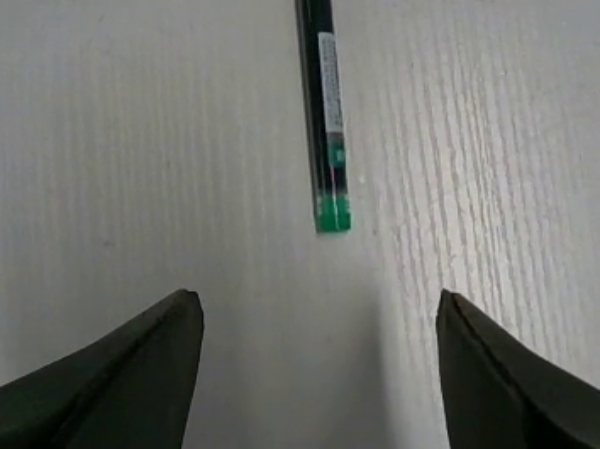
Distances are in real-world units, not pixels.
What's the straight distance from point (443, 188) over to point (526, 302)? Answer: Approximately 0.042 m
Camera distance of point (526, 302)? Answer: Approximately 0.196 m
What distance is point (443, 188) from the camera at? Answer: Approximately 0.199 m
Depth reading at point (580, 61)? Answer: Approximately 0.200 m
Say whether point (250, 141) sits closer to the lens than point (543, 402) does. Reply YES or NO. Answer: NO
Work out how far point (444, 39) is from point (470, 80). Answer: Approximately 0.015 m
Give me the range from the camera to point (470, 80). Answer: Approximately 0.201 m
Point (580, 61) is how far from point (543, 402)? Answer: Approximately 0.148 m
